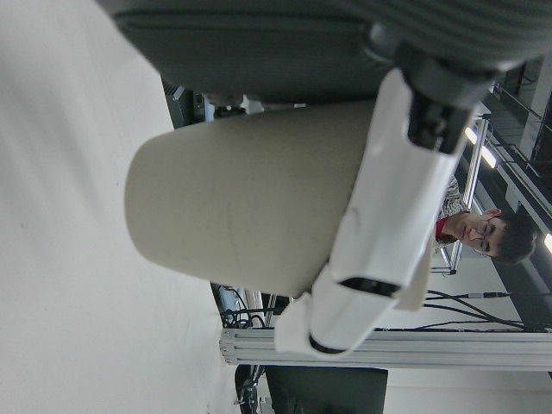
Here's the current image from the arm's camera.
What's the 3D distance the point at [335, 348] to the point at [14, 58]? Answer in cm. 26.6
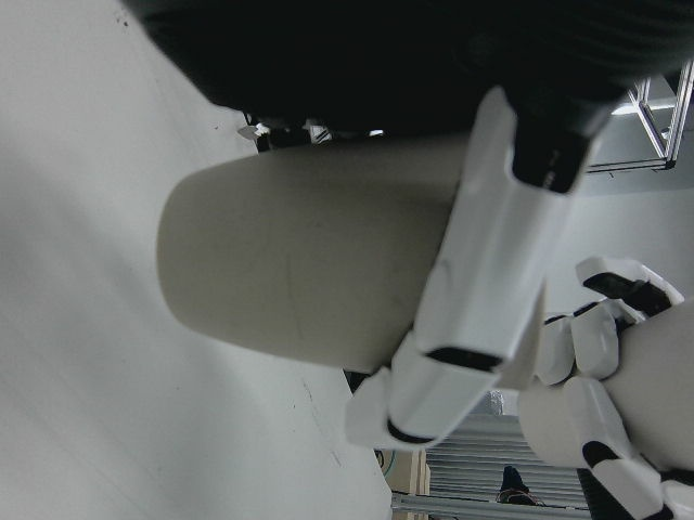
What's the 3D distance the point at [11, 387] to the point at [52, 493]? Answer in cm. 7.9
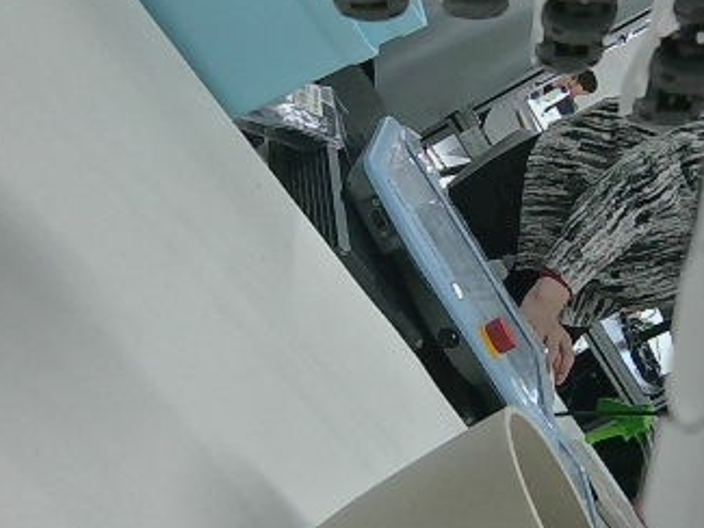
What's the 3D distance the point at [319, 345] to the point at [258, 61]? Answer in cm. 15.8
